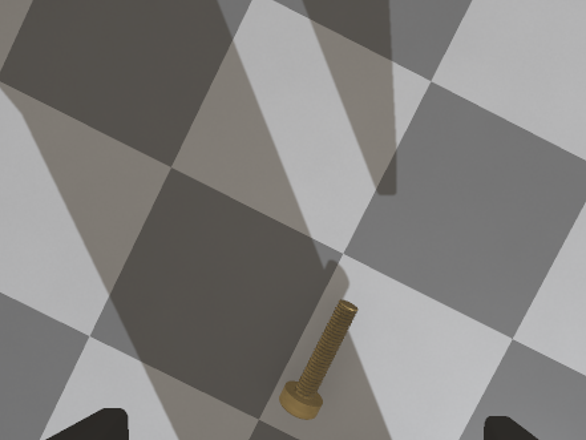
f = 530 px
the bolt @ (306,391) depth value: 14.3 centimetres
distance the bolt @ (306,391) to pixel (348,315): 2.3 centimetres
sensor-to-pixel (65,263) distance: 15.7 centimetres
